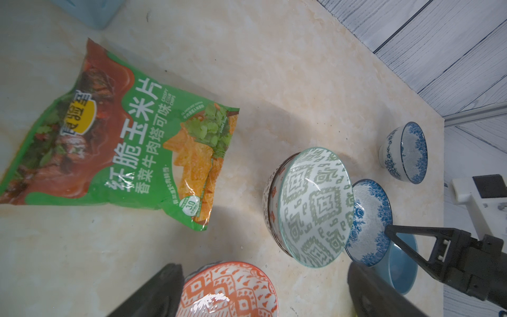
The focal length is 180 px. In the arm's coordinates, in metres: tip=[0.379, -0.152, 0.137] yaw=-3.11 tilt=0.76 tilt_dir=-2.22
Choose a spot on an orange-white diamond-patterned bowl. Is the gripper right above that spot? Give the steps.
Orange-white diamond-patterned bowl: pixel (227, 291)
Spot straight below the gripper: (208, 228)
Error right in the image: about 0.028 m
Error up in the image: about -0.072 m
Image right, in the arm's axes = (cos(yaw), sin(yaw)) = (cos(-3.11), sin(-3.11)) = (-1.000, -0.032)
Image up, in the arm's axes = (-sin(yaw), cos(yaw)) = (0.032, -1.000)
Move = error right * image right + error up * image up = 0.028 * (-1.000, -0.032) + (-0.072) * (0.032, -1.000) = (-0.030, 0.071) m
Goal = tip + move = (0.379, -0.152) + (-0.030, 0.071) = (0.349, -0.081) m
Distance to move = sqrt((-0.030)^2 + 0.071^2) = 0.077 m
Lined up (within 0.02 m)? 0.077 >= 0.02, so no
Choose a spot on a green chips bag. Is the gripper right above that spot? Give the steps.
Green chips bag: pixel (123, 143)
Spot straight below the gripper: (208, 228)
Error right in the image: about -0.072 m
Error up in the image: about 0.072 m
Image right, in the arm's axes = (cos(yaw), sin(yaw)) = (cos(-3.11), sin(-3.11)) = (-1.000, -0.032)
Image up, in the arm's axes = (-sin(yaw), cos(yaw)) = (0.032, -1.000)
Move = error right * image right + error up * image up = -0.072 * (-1.000, -0.032) + 0.072 * (0.032, -1.000) = (0.074, -0.070) m
Goal = tip + move = (0.379, -0.152) + (0.074, -0.070) = (0.453, -0.222) m
Distance to move = sqrt(0.074^2 + (-0.070)^2) = 0.102 m
Lined up (within 0.02 m)? 0.102 >= 0.02, so no
